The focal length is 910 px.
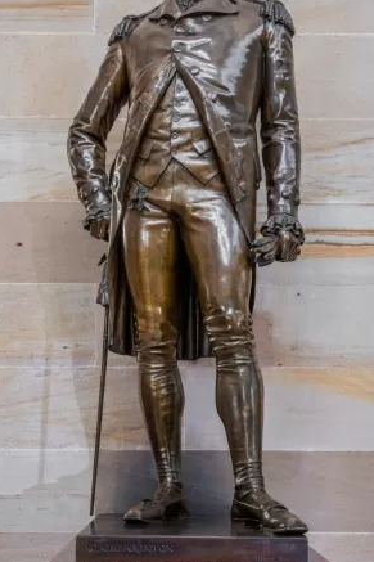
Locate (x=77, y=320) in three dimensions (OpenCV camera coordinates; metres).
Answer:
(-0.48, 0.18, 4.02)

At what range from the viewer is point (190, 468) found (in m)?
3.89

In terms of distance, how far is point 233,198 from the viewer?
3.13 metres

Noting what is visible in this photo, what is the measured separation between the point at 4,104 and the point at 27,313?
0.92 metres

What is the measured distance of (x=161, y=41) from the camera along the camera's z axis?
3.27 meters

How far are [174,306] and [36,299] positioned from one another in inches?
40.8

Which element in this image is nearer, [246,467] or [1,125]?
[246,467]

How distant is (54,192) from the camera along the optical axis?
410 cm

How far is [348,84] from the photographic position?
13.6ft

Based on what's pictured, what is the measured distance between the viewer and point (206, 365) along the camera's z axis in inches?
158

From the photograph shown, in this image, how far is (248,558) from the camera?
8.55ft

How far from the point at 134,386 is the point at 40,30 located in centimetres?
161

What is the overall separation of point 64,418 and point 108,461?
266 millimetres

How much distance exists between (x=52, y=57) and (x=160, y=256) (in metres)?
1.43

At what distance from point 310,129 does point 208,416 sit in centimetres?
134

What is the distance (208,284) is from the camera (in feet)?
10.1

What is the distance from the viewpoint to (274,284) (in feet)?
13.3

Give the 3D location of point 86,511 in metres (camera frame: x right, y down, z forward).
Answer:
(-0.44, 1.00, 3.89)

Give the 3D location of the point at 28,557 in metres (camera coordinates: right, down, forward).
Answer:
(-0.69, 1.20, 3.87)

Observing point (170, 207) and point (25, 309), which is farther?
point (25, 309)
